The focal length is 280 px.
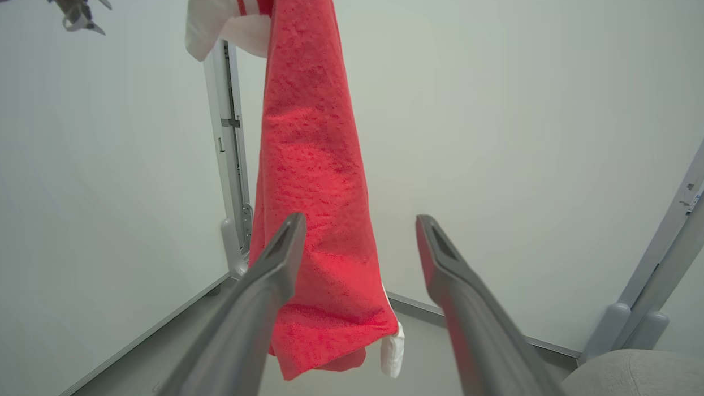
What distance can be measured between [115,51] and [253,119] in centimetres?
33.1

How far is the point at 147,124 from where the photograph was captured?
1.683ft

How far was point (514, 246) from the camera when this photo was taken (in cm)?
59.6

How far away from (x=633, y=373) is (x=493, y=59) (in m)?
0.503

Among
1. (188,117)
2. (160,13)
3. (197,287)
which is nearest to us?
(160,13)

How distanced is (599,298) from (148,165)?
954 millimetres

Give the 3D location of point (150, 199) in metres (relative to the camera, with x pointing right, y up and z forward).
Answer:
(-0.406, -0.003, 0.547)

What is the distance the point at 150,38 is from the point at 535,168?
2.496 ft

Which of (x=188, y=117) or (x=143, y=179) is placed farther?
(x=188, y=117)

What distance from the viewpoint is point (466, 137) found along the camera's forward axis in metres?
0.564

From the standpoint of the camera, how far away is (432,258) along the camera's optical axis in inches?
3.42

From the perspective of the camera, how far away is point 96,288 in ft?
1.593

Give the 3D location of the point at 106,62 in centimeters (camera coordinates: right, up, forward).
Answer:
(-40.2, 22.2, 43.2)

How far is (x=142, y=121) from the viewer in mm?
503

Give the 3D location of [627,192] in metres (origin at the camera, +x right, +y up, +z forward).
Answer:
(0.500, 0.011, 0.487)

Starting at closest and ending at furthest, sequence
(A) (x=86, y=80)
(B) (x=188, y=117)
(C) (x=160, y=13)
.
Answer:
(A) (x=86, y=80) < (C) (x=160, y=13) < (B) (x=188, y=117)

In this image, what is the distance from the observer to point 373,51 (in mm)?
568

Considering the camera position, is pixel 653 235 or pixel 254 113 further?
pixel 254 113

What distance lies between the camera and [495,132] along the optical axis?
0.540 metres

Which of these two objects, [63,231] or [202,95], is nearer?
[63,231]

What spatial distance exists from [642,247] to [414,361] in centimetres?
52.6

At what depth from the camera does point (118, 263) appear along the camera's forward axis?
515mm

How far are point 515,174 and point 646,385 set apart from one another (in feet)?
1.204
